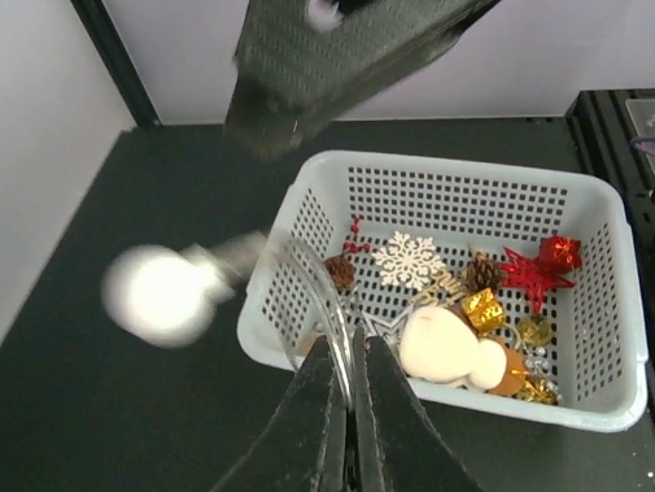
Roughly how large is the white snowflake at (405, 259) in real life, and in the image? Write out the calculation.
Actual size ≈ 7.0 cm
Endpoints: (389, 241), (427, 282)
Apparent size = √((427 − 389)² + (282 − 241)²) = 56 px
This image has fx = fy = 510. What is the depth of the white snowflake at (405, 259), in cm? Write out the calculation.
Depth = focal length × actual size ÷ apparent size = 510 × 7.0 ÷ 56 = 63.8 cm
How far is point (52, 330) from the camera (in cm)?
60.5
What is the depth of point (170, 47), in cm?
80.3
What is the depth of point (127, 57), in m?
0.814
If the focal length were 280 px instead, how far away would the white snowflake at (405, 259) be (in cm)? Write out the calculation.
Depth = focal length × actual size ÷ apparent size = 280 × 7.0 ÷ 56 = 35.0 cm
